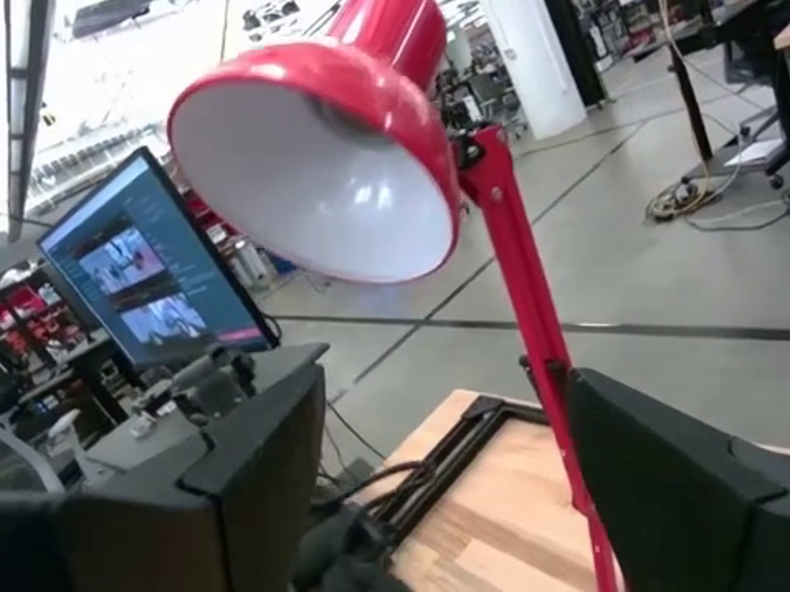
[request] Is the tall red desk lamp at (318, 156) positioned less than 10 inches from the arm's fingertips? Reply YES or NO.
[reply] YES
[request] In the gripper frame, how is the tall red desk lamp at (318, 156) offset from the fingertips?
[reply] left by 1.9 inches, then up by 1.2 inches, then forward by 6.3 inches
